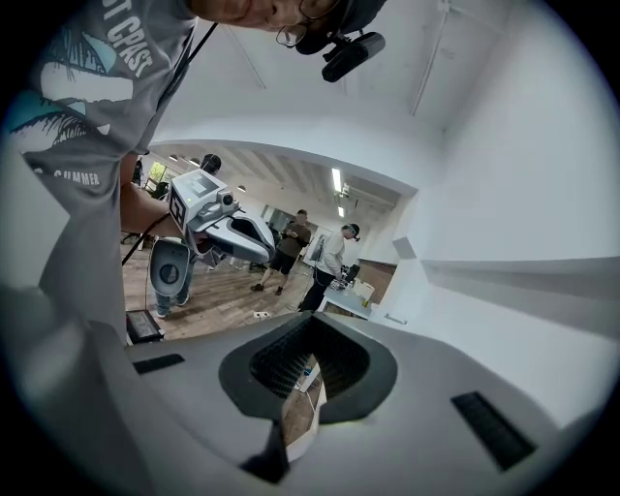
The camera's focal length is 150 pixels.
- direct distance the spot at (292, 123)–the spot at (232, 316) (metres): 2.49
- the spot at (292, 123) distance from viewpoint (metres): 1.47
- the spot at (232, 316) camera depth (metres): 1.58
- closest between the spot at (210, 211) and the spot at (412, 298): spot at (210, 211)
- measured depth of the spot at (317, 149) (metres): 1.37
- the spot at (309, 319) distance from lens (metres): 0.10
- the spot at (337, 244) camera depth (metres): 1.91
